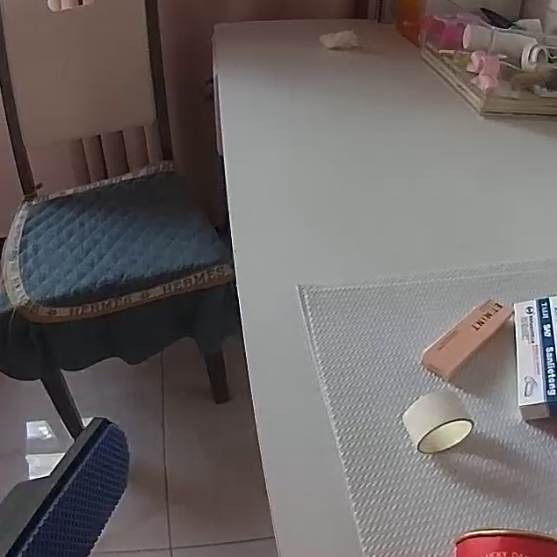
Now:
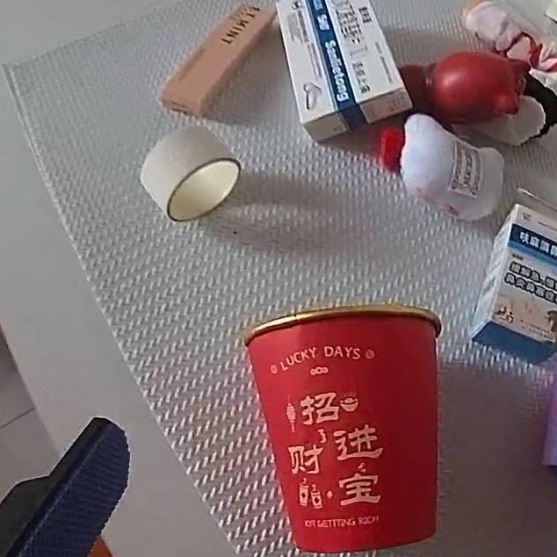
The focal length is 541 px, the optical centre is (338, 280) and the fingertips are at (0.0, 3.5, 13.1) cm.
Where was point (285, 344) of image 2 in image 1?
[487, 546]
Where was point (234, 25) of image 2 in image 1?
[481, 315]
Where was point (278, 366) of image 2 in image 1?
out of view
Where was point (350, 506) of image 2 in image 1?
out of view
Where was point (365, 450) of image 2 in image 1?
out of view
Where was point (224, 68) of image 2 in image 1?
[471, 349]
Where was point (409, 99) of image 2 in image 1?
out of view
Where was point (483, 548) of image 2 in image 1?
out of view
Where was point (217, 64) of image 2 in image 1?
[466, 345]
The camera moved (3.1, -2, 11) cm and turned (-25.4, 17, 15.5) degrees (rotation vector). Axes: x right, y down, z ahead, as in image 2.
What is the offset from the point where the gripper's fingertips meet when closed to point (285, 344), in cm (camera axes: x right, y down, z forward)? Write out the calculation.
In image 1: (487, 546)
Lens distortion: too large to triangulate
Estimated depth: about 17.5 cm
Right of the camera = (x - centre x) * depth / focal length = (285 - 338) * 17.5 / 541 = -1.7 cm
Down from the camera = (y - centre y) * depth / focal length = (344 - 280) * 17.5 / 541 = 2.1 cm
Offset = (right, down, depth) - fingertips = (-1.7, 2.1, 17.5) - (0.0, 3.5, 13.1) = (-1.7, -1.4, 4.4) cm
Is that point where the fingertips would close? no
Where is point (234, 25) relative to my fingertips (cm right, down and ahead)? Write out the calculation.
In image 1: (481, 315)
Lens distortion: too large to triangulate
Estimated depth: about 29.4 cm
Right of the camera: about -6.3 cm
Down from the camera: about -15.3 cm
Offset = (right, down, depth) - fingertips = (-6.3, -15.3, 29.4) - (0.0, 3.5, 13.1) = (-6.3, -18.8, 16.3) cm
Is that point where the fingertips would close? no
